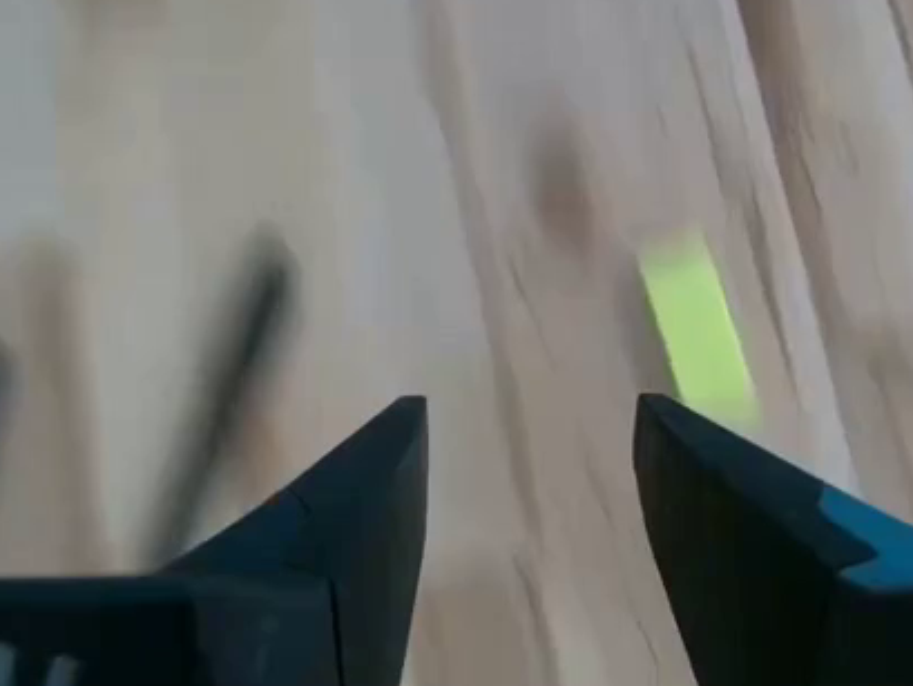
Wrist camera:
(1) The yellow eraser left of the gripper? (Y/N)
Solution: N
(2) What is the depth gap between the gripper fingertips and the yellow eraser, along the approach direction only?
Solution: 3.6 in
